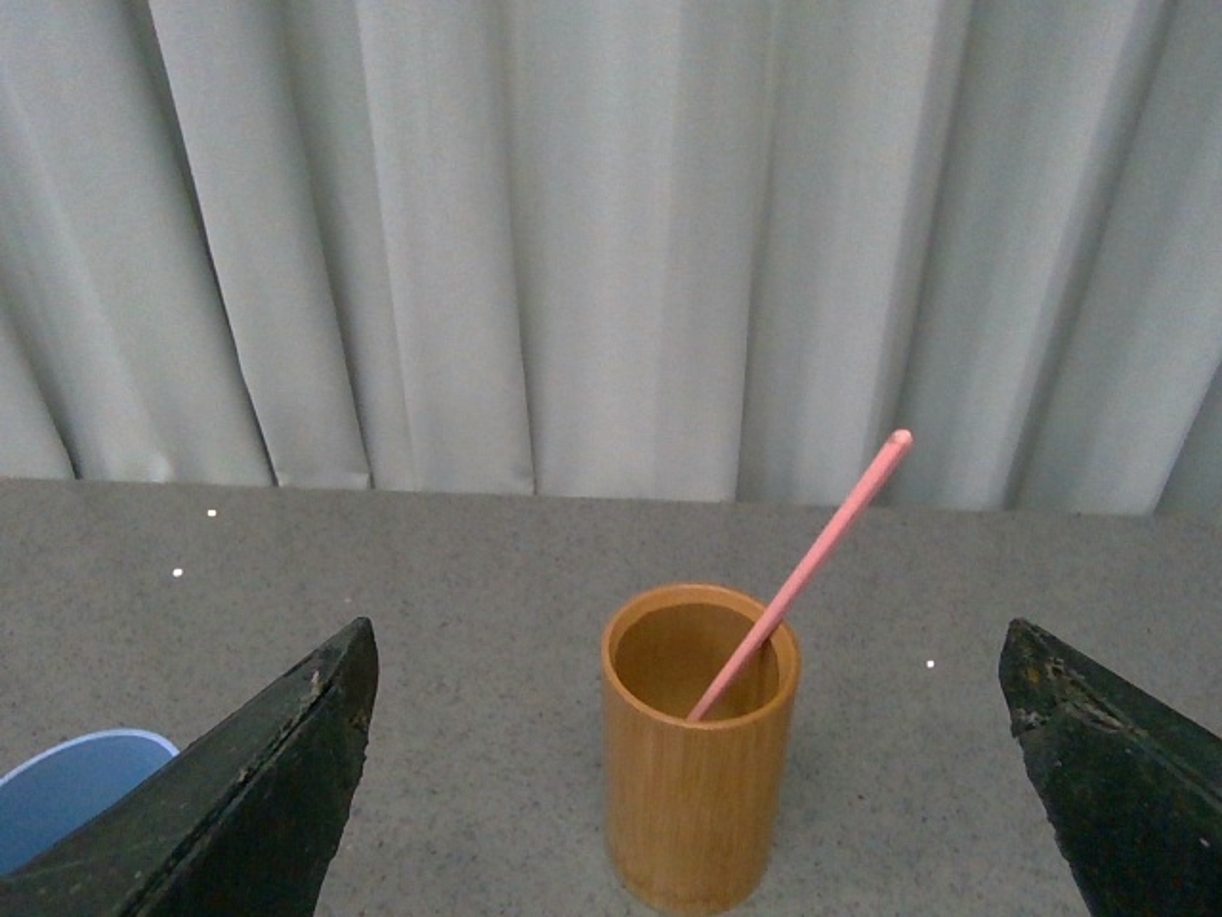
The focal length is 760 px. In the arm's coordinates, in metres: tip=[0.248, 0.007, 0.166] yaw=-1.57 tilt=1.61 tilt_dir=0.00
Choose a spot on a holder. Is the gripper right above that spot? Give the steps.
Holder: pixel (701, 763)
Going straight down, the gripper lands: below the image
Offset right in the image ≈ 0.020 m
Offset up in the image ≈ 0.122 m
Image right, in the arm's axes = (cos(yaw), sin(yaw)) = (cos(-1.57), sin(-1.57)) = (0.001, -1.000)
Image up, in the arm's axes = (-sin(yaw), cos(yaw)) = (1.000, 0.001)
Move = offset right * image right + offset up * image up = 0.020 * (0.001, -1.000) + 0.122 * (1.000, 0.001) = (0.122, -0.020) m
Goal = tip + move = (0.248, 0.007) + (0.122, -0.020) = (0.370, -0.013) m
Distance to move = sqrt(0.122^2 + (-0.020)^2) = 0.124 m
Lined up (within 0.02 m)? 0.124 >= 0.02, so no
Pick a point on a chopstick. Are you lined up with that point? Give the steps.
Chopstick: pixel (814, 564)
Going straight down, the gripper lands: below the image
Offset right in the image ≈ 0.069 m
Offset up in the image ≈ 0.172 m
Image right, in the arm's axes = (cos(yaw), sin(yaw)) = (cos(-1.57), sin(-1.57)) = (0.001, -1.000)
Image up, in the arm's axes = (-sin(yaw), cos(yaw)) = (1.000, 0.001)
Move = offset right * image right + offset up * image up = 0.069 * (0.001, -1.000) + 0.172 * (1.000, 0.001) = (0.172, -0.069) m
Goal = tip + move = (0.248, 0.007) + (0.172, -0.069) = (0.420, -0.062) m
Distance to move = sqrt(0.172^2 + (-0.069)^2) = 0.185 m
Lined up (within 0.02 m)? 0.185 >= 0.02, so no
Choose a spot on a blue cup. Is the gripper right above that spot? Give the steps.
Blue cup: pixel (77, 784)
Going straight down, the gripper lands: below the image
Offset right in the image ≈ -0.215 m
Offset up in the image ≈ 0.117 m
Image right, in the arm's axes = (cos(yaw), sin(yaw)) = (cos(-1.57), sin(-1.57)) = (0.001, -1.000)
Image up, in the arm's axes = (-sin(yaw), cos(yaw)) = (1.000, 0.001)
Move = offset right * image right + offset up * image up = -0.215 * (0.001, -1.000) + 0.117 * (1.000, 0.001) = (0.117, 0.215) m
Goal = tip + move = (0.248, 0.007) + (0.117, 0.215) = (0.365, 0.222) m
Distance to move = sqrt(0.117^2 + 0.215^2) = 0.245 m
Lined up (within 0.02 m)? 0.245 >= 0.02, so no
